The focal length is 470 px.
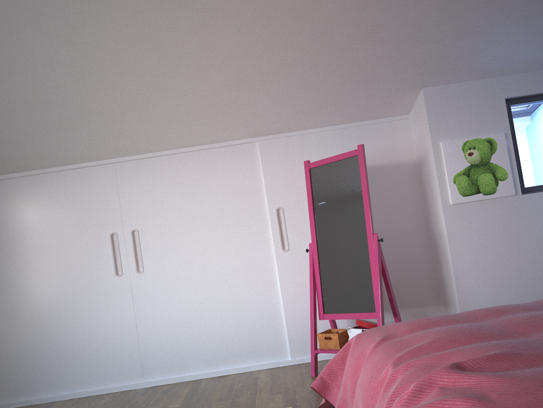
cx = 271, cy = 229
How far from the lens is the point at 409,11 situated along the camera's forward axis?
2512 millimetres

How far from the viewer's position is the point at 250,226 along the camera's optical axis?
3633mm

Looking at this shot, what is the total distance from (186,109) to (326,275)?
147 cm

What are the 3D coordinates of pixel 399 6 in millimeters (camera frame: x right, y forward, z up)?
(671, 2461, 1168)

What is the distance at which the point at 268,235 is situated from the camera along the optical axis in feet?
11.9

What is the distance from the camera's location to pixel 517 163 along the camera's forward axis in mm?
3315

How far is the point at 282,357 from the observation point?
3.59 metres

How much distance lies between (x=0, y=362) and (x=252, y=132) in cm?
260

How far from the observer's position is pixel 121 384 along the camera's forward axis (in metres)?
3.57

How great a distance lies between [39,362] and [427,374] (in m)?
3.20

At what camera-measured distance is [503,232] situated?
3.25 m

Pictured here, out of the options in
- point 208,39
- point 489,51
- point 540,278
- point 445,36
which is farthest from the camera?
point 540,278

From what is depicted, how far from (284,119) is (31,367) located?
8.79 ft

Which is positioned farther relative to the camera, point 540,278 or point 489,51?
point 540,278

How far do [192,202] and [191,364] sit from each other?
124 centimetres

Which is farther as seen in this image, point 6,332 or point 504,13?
point 6,332

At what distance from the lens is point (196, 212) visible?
11.9 ft

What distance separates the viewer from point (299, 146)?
3642mm

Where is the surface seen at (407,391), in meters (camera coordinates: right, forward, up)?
(0.40, 1.37, -0.47)

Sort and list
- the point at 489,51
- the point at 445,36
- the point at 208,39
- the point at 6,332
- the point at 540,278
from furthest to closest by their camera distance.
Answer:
the point at 6,332 → the point at 540,278 → the point at 489,51 → the point at 445,36 → the point at 208,39

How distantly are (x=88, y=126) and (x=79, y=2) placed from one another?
1.12 metres

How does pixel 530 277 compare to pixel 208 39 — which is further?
pixel 530 277

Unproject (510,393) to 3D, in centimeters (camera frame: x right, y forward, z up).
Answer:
(57, 112, -39)
